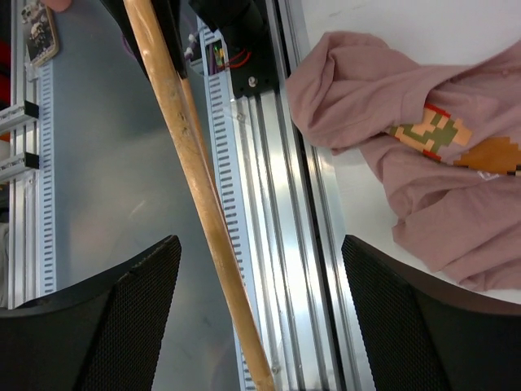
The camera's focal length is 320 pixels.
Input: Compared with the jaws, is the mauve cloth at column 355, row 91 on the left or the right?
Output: Right.
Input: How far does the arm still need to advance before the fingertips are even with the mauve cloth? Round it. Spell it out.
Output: Twenty-five centimetres.
